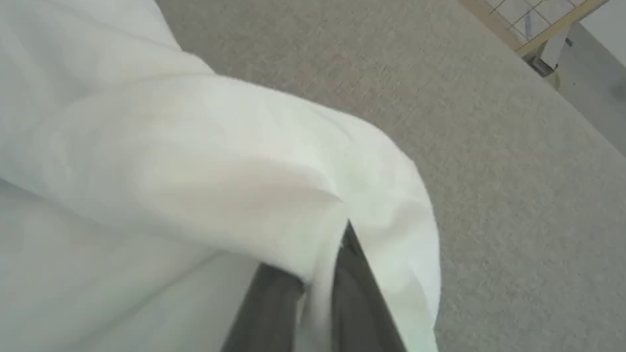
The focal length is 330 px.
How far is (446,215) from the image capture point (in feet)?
0.541

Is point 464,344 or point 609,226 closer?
point 464,344

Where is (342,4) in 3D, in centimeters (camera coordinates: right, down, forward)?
(1.7, -9.6, 18.2)

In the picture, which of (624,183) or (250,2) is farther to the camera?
(624,183)

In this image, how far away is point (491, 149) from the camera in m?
0.187

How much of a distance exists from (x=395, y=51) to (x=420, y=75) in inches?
0.78

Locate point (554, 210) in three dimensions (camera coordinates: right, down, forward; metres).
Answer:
(0.139, 0.020, 0.192)

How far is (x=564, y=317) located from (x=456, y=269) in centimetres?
7.3

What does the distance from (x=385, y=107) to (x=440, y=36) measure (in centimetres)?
6.9

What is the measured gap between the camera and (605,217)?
20.6 centimetres

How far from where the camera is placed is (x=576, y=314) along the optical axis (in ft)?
0.581

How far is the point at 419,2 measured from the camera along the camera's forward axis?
0.669ft

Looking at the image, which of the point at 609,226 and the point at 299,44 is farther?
the point at 609,226

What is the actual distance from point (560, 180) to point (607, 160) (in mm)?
57

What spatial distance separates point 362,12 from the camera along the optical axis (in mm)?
185

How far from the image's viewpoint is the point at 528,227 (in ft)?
0.594

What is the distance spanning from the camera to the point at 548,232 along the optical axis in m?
0.185

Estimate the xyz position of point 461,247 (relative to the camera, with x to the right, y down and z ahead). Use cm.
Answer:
(7.3, 3.5, 16.3)

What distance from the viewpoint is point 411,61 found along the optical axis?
186 millimetres

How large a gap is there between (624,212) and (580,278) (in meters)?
0.071

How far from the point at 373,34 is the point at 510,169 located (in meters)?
0.109
